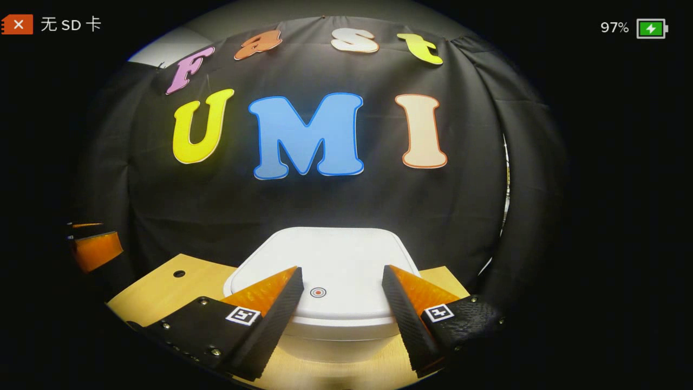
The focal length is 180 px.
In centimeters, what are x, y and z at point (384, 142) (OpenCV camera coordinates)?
(11.9, -19.2, 48.5)

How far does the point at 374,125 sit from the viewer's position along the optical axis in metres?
0.469

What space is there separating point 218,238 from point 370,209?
1.838ft

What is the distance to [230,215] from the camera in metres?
0.490

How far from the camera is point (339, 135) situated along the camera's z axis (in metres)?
0.466

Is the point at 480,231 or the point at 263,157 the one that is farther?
the point at 480,231

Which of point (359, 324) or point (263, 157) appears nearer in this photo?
point (359, 324)

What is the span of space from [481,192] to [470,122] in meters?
0.304

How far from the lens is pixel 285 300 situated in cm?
9.7

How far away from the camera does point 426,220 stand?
541mm

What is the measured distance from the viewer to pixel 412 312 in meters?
0.074

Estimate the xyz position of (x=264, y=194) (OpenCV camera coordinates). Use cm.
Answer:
(-24.9, -1.6, 49.4)

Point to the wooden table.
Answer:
(162,292)

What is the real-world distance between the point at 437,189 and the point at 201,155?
79.6 cm

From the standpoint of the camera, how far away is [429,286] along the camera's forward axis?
106mm

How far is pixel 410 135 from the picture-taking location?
1.582 ft

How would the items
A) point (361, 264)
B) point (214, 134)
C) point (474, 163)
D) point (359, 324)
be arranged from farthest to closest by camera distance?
point (474, 163)
point (214, 134)
point (361, 264)
point (359, 324)

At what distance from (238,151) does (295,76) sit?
335 millimetres
